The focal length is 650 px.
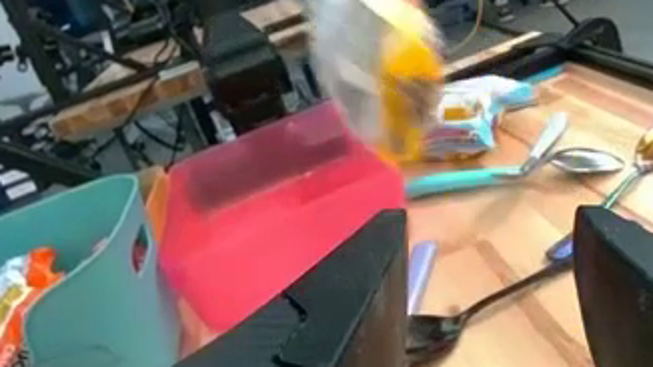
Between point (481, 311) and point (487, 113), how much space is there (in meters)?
0.258

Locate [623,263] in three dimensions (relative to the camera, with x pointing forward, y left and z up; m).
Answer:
(0.086, -0.041, -0.011)

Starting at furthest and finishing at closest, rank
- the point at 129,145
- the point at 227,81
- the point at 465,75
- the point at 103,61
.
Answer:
the point at 103,61 → the point at 129,145 → the point at 465,75 → the point at 227,81

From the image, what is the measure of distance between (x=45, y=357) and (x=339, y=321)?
0.343 m

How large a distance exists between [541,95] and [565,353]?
409 mm

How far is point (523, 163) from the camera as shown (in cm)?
53.6

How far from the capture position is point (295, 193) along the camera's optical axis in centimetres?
69.5

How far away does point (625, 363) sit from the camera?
0.089 meters

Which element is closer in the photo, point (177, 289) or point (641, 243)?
point (641, 243)

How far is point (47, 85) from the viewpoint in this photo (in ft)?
6.448

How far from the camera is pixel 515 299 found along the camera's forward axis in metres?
0.398

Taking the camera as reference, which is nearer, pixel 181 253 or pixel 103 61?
pixel 181 253

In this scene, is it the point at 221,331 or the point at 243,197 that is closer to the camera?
the point at 221,331

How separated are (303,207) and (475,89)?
23.6 centimetres

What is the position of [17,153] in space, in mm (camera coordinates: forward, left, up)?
(724, 308, 33)

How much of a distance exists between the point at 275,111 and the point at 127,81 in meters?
1.298

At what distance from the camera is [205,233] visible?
26.76 inches

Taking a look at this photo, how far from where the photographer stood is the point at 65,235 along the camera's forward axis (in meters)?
0.539

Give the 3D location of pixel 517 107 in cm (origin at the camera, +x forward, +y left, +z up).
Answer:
(67.4, -20.4, 8.1)

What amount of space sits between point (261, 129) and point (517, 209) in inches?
12.73

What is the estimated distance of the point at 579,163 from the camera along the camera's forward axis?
1.648 feet

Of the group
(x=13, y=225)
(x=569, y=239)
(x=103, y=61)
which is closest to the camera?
(x=569, y=239)

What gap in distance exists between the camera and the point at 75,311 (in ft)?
1.249
